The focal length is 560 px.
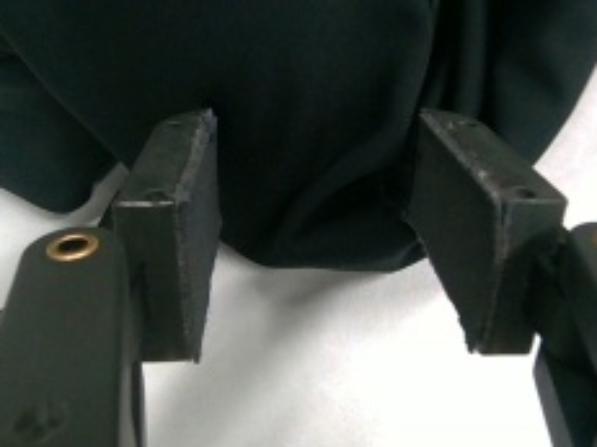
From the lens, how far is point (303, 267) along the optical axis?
12.9 centimetres

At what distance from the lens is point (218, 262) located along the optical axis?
12.6 centimetres

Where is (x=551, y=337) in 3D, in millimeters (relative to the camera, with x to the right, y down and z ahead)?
(33, 15, 75)

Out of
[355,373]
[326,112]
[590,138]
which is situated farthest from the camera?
[590,138]

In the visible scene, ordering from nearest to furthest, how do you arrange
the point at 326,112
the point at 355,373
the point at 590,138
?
the point at 326,112, the point at 355,373, the point at 590,138

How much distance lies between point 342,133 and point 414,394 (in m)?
0.061

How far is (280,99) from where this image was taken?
93 mm

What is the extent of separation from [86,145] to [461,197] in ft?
0.243

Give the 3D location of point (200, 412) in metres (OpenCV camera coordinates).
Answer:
(-0.020, 0.037, 0.113)

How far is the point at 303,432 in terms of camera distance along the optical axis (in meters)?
0.116

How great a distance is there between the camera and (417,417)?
12.1cm

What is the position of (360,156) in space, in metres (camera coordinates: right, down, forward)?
(0.011, -0.012, 0.102)

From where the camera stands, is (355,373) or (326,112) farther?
(355,373)

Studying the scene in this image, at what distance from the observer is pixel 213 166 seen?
0.092m

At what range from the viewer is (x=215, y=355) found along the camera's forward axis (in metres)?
0.119

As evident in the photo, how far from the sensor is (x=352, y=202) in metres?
0.110

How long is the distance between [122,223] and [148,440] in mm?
55

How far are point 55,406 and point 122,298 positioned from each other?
1.5cm

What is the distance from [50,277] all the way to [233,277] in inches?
2.46

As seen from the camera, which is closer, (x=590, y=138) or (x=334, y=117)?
(x=334, y=117)

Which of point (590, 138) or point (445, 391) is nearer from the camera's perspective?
point (445, 391)

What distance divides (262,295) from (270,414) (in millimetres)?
25

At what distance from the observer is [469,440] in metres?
0.121
